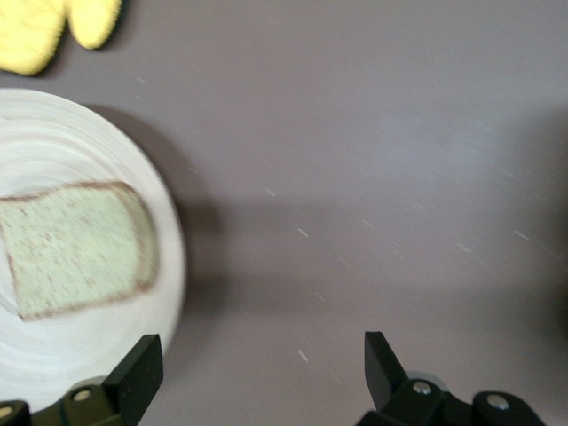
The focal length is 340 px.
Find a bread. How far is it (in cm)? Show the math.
Location: (82, 248)
Edge pixels: (9, 260), (153, 229)
Size in pixels = sqrt((153 - 9)**2 + (260 - 229)**2) = 147 px
Actual size ~ 11.7 cm
Depth = focal length * actual size / size in pixels = 340 * 11.7 / 147 = 27.1 cm
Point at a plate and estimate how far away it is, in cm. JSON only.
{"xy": [56, 144], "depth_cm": 30.8}
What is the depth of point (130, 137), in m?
0.313
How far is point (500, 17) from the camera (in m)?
0.267
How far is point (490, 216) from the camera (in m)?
0.280
